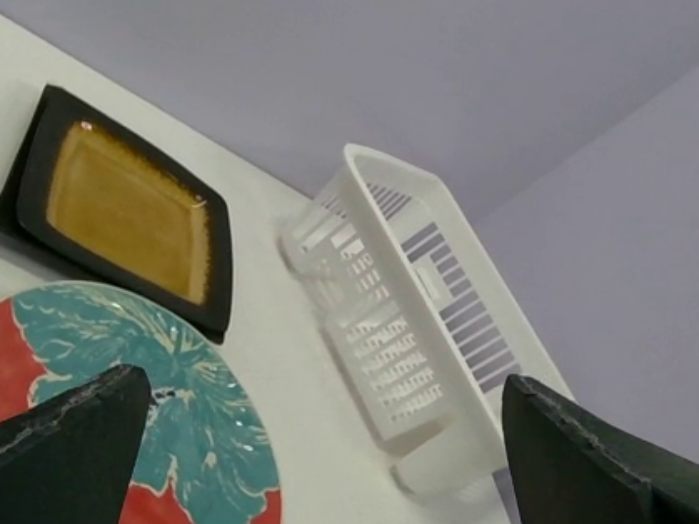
Operator: Is the round plate at x=201, y=516 on the left or right of the gripper as seen in the photo? Use a full sentence.
Robot: Aligning the TCP with the round plate at x=201, y=516 requires a shift to the left.
Operator: how far do the fingers have to go forward to get to the round plate at x=201, y=516
I need it in cm. Use a full sentence.
Robot: Moving straight along its axis, the tool tip reaches the level of the round plate at x=201, y=516 after 7.0 cm.
